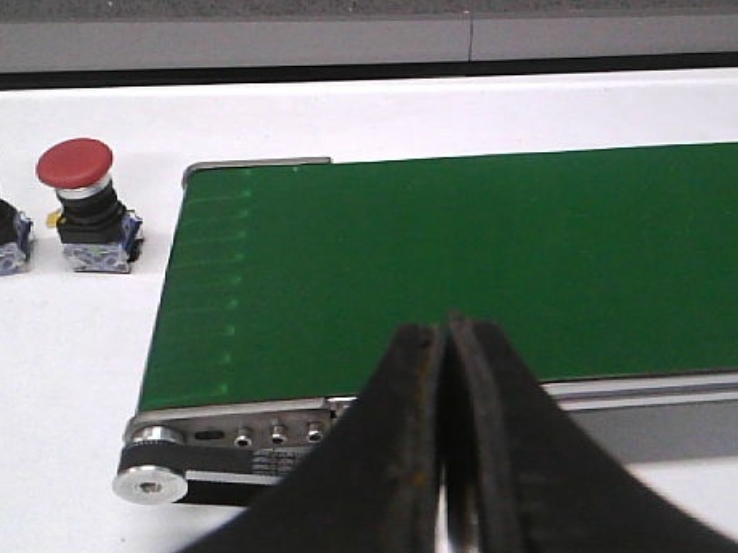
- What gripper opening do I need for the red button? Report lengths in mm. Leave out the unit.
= 38
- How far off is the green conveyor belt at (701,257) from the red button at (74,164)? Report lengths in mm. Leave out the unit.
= 327
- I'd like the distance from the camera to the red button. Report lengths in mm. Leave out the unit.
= 421
